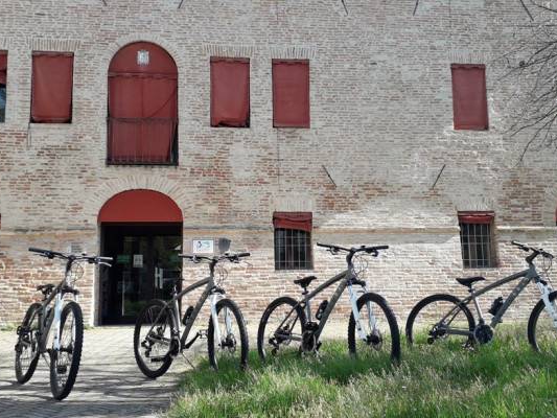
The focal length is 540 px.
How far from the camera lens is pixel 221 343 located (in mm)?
4878

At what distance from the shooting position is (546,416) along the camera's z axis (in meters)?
2.80

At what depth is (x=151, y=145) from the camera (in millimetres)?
11842

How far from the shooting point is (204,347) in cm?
736

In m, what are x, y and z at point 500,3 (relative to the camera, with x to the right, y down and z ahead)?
(5.42, -5.03, 13.23)

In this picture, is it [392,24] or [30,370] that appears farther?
[392,24]

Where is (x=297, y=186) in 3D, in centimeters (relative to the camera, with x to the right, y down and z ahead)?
(41, -49, 1190)

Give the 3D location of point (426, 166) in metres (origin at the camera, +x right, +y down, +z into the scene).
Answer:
(3.39, -0.97, 12.37)

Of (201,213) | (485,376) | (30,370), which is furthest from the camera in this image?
(201,213)

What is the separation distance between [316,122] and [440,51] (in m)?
3.55

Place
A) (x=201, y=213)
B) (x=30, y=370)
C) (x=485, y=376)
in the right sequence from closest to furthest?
1. (x=485, y=376)
2. (x=30, y=370)
3. (x=201, y=213)

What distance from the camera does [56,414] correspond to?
4059 mm

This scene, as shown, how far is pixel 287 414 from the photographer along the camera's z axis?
132 inches

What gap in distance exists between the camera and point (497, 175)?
12.6 m

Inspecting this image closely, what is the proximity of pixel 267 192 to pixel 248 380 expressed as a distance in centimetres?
772

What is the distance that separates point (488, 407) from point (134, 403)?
2.77 metres

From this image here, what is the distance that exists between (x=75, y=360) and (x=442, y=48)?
37.2 ft

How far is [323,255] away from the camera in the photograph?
1178cm

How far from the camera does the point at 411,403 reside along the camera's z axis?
130 inches

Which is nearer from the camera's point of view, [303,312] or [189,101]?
[303,312]

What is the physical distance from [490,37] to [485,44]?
0.24 meters

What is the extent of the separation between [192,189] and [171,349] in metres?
6.67
